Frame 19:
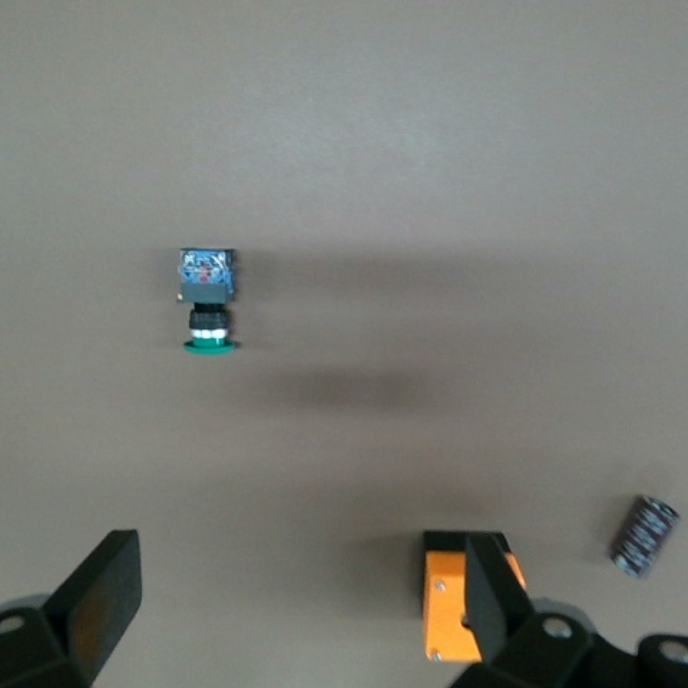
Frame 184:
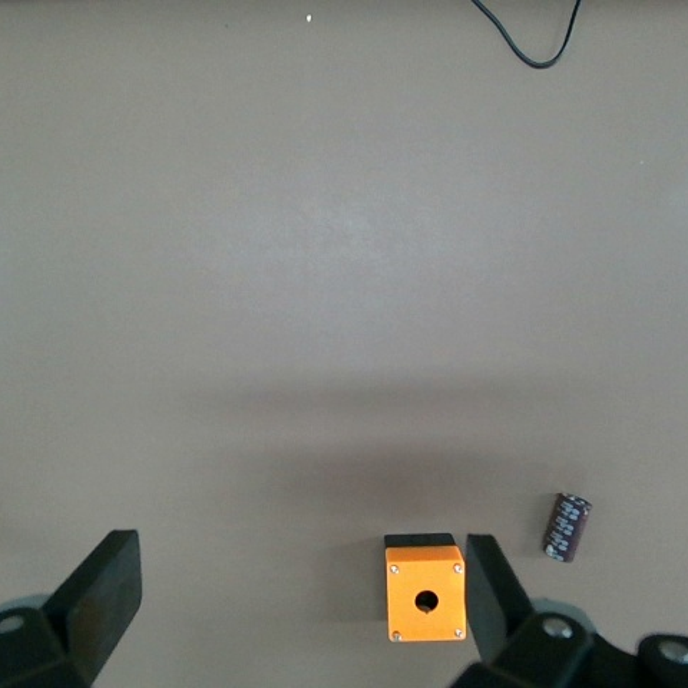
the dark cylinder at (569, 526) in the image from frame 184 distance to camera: 21.3 inches
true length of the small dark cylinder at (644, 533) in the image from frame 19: 2.7 inches
